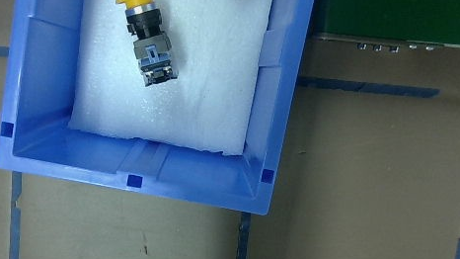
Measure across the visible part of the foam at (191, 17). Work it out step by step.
Physical size ≈ 16.1 cm
Edge pixels: (85, 1), (264, 28)
Apparent size = sqrt((264 - 85)^2 + (28 - 1)^2) = 181 px
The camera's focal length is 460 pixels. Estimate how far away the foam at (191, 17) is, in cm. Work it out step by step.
Depth = focal length * physical size / apparent size = 460 * 16.1 / 181 = 40.9 cm
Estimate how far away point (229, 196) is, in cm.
33.7
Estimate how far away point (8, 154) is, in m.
0.325
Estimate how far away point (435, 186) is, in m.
0.487
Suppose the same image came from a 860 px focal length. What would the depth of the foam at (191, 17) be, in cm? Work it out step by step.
Depth = focal length * physical size / apparent size = 860 * 16.1 / 181 = 76.5 cm
